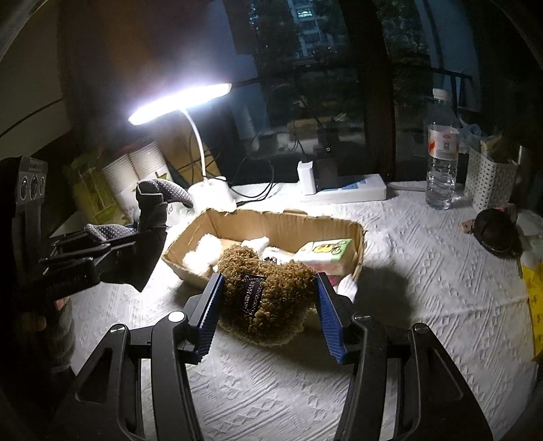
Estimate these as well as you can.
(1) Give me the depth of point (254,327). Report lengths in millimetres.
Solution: Looks like 101 millimetres.
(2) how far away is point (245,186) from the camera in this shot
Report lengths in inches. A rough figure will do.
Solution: Depth: 21 inches.
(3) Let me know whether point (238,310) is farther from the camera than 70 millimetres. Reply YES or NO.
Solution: YES
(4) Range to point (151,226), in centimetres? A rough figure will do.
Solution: Somewhere near 17 centimetres.
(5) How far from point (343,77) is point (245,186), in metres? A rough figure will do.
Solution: It's about 0.37 metres.
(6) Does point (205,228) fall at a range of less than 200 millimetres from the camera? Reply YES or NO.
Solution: NO
